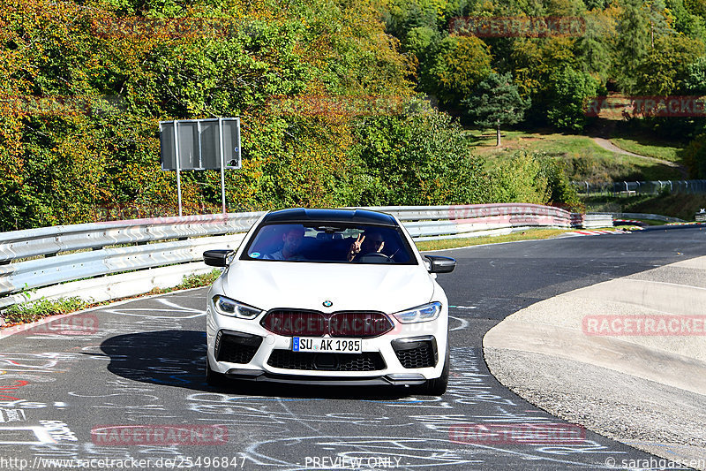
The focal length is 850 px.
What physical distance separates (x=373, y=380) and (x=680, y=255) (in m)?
16.3

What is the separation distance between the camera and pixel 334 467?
179 inches

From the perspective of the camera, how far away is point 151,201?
26938 mm

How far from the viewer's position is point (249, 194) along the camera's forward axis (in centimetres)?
2886

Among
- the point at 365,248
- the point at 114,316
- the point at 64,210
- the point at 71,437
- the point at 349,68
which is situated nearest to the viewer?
the point at 71,437

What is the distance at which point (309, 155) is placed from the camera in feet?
112

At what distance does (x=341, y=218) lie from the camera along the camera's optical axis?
304 inches

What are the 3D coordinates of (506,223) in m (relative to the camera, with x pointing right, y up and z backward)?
(6.13, 0.49, -34.19)

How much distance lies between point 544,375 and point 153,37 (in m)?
21.5

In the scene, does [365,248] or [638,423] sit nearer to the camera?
[638,423]

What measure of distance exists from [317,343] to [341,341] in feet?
0.55

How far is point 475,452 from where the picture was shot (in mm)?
4973

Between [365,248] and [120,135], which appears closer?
[365,248]

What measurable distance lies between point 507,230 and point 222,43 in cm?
1319

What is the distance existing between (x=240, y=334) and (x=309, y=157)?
28.4 metres

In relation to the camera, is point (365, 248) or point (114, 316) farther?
point (114, 316)

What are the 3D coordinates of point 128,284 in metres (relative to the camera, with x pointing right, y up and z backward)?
(-3.29, -0.71, -12.53)

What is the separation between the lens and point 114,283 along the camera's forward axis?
39.9ft

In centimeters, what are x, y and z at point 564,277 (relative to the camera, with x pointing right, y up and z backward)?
(391, -78, -1580)

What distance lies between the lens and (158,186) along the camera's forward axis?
26.9 meters

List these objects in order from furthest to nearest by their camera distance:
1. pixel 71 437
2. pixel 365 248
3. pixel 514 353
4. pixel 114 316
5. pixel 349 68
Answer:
pixel 349 68 → pixel 114 316 → pixel 514 353 → pixel 365 248 → pixel 71 437

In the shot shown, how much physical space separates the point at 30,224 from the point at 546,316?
1958 centimetres

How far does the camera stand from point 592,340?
9.91 meters
